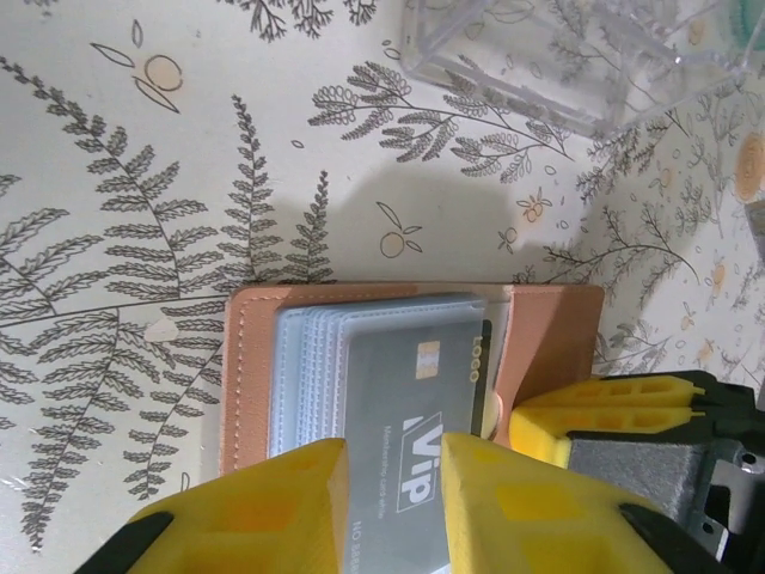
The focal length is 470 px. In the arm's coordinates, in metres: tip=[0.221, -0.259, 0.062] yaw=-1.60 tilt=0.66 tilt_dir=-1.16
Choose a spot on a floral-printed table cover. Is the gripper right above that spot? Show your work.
Floral-printed table cover: pixel (200, 148)
Going straight down, the gripper lands at: (319, 401)
Gap right in the picture: about -0.021 m
Gap up in the picture: about 0.063 m
Picture right, in the arm's axes = (cos(yaw), sin(yaw)) = (cos(-1.60), sin(-1.60)) = (-0.029, -1.000)
Picture up, in the arm's axes = (-sin(yaw), cos(yaw)) = (1.000, -0.029)
Move = gap right * picture right + gap up * picture up = -0.021 * (-0.029, -1.000) + 0.063 * (1.000, -0.029) = (0.064, 0.019) m
Target = tip + move = (0.221, -0.259) + (0.064, 0.019) = (0.285, -0.240) m
Distance to move = sqrt(0.064^2 + 0.019^2) = 0.067 m
Lined up (within 0.02 m)? 0.067 >= 0.02, so no
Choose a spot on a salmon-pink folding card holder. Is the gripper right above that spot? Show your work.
Salmon-pink folding card holder: pixel (543, 323)
Going straight down, the gripper lands at: (319, 401)
Gap right in the picture: about 0.102 m
Gap up in the picture: about 0.002 m
Picture right, in the arm's axes = (cos(yaw), sin(yaw)) = (cos(-1.60), sin(-1.60)) = (-0.029, -1.000)
Picture up, in the arm's axes = (-sin(yaw), cos(yaw)) = (1.000, -0.029)
Move = gap right * picture right + gap up * picture up = 0.102 * (-0.029, -1.000) + 0.002 * (1.000, -0.029) = (-0.001, -0.102) m
Target = tip + move = (0.221, -0.259) + (-0.001, -0.102) = (0.220, -0.361) m
Distance to move = sqrt((-0.001)^2 + (-0.102)^2) = 0.102 m
Lined up (within 0.02 m)? 0.102 >= 0.02, so no
